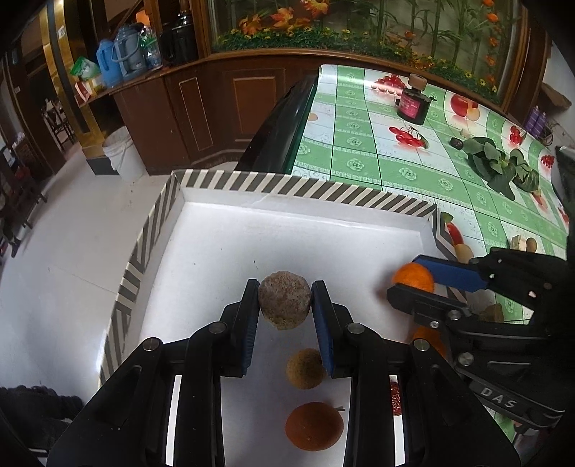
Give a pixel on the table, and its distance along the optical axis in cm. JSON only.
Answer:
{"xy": [395, 169], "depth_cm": 23.8}

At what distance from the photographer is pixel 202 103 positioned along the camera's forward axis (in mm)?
1048

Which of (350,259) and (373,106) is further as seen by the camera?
(373,106)

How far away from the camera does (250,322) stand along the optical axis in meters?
0.086

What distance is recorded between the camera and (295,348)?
12.7 cm

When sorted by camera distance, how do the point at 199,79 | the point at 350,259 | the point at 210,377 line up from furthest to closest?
1. the point at 199,79
2. the point at 350,259
3. the point at 210,377

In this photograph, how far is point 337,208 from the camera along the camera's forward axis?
17.2 centimetres

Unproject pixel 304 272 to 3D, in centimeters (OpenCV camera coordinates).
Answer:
(1.4, 2.7, 15.6)

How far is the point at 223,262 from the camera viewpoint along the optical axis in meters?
0.156

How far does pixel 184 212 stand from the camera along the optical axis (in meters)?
0.175

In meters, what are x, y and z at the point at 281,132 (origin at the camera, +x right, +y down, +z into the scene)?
(-0.005, -0.133, 0.267)

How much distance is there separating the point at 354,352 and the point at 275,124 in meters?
0.297

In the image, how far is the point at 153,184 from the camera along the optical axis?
133.0 centimetres

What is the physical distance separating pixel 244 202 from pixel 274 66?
3.519 ft

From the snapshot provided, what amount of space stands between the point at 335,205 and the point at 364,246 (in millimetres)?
40

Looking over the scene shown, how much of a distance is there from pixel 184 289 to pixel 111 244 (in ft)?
4.451

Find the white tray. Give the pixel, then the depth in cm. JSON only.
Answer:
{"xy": [252, 187], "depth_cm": 16.6}

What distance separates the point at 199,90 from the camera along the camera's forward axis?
3.179 ft

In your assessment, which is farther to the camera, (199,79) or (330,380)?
(199,79)

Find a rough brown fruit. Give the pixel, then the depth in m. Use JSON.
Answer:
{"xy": [285, 304], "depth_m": 0.106}

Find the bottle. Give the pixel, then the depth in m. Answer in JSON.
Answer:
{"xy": [413, 101], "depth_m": 0.287}
